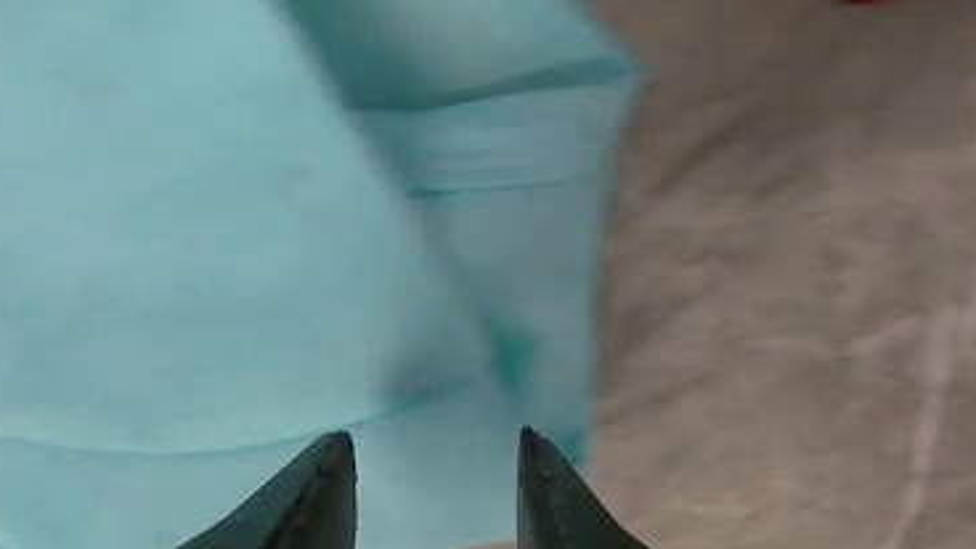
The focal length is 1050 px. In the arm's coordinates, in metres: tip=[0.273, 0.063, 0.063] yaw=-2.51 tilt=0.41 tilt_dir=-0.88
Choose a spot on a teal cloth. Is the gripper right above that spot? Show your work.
Teal cloth: pixel (110, 115)
Going straight down, the gripper lands at: (451, 303)
Offset right in the picture ≈ -0.059 m
Offset up in the picture ≈ 0.036 m
Picture right, in the arm's axes = (cos(yaw), sin(yaw)) = (cos(-2.51), sin(-2.51)) = (-0.807, -0.590)
Picture up, in the arm's axes = (-sin(yaw), cos(yaw)) = (0.590, -0.807)
Move = offset right × picture right + offset up × picture up = -0.059 × (-0.807, -0.590) + 0.036 × (0.590, -0.807) = (0.069, 0.006) m
New position = tip + move = (0.273, 0.063) + (0.069, 0.006) = (0.342, 0.069) m
Distance to move = √(0.069² + 0.006²) = 0.069 m
Lined up (within 0.02 m)? 0.069 ≥ 0.02, so no
